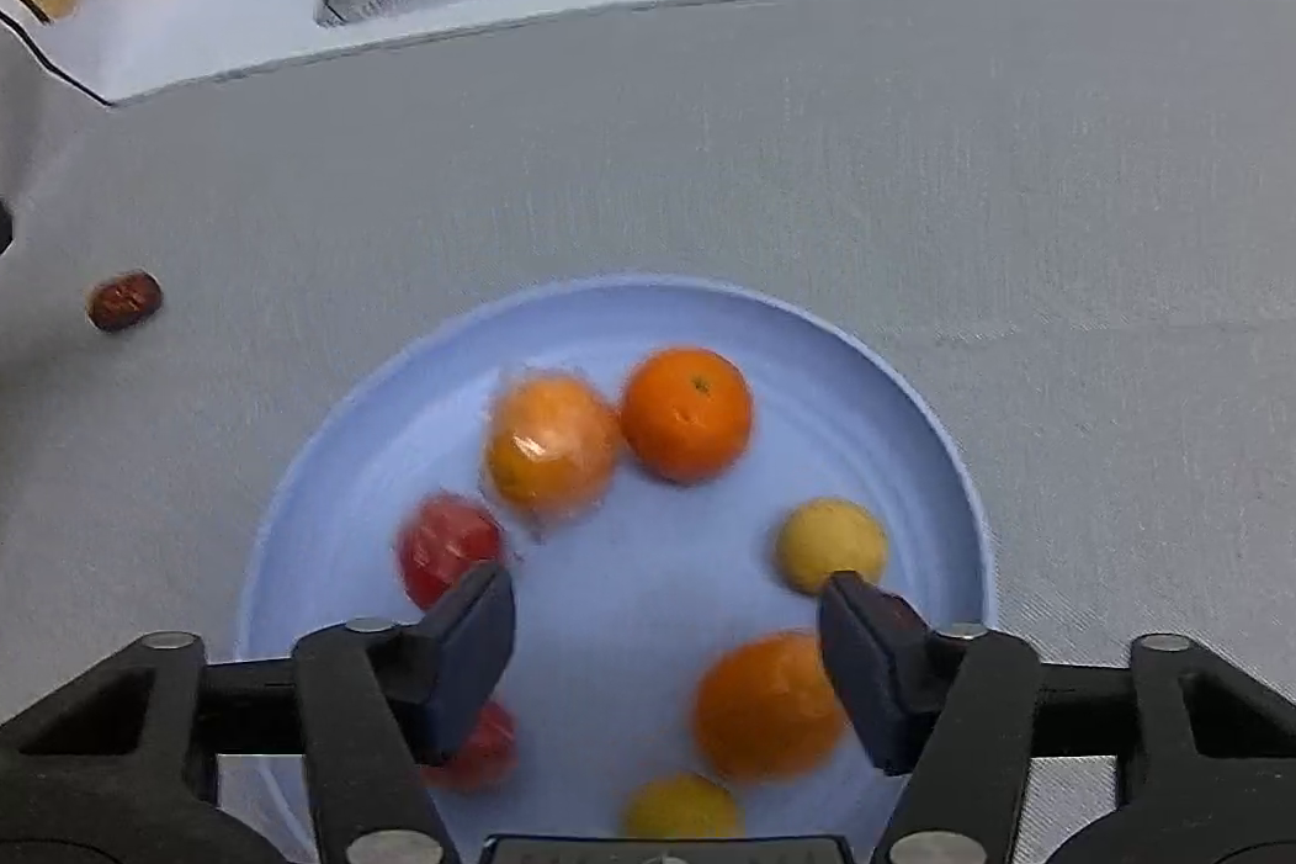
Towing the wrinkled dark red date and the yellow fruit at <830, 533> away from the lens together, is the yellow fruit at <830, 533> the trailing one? yes
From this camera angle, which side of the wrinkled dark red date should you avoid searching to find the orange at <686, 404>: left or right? left
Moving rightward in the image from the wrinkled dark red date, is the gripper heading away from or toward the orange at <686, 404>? toward
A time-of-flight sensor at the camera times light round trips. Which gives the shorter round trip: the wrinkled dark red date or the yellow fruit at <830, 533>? the yellow fruit
